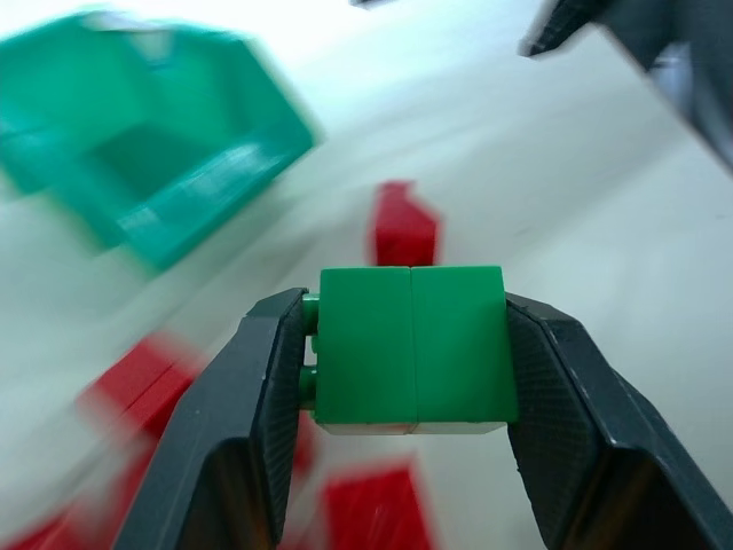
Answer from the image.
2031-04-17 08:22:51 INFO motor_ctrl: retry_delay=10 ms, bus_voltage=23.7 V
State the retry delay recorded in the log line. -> 10 ms
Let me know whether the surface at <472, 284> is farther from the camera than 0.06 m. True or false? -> True.
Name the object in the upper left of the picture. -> It is an open green plastic bin.
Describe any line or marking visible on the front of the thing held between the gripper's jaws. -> A thin vertical seam runs down the middle of its smooth green face.
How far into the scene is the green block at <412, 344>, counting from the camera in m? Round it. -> About 0.09 m.
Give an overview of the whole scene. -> A dark two-jaw gripper holds green block pieces above a pale surface. Several red blocks lie blurred on the surface below, and an open green container sits off to one side. Part of something dark is visible at the opposite upper corner.
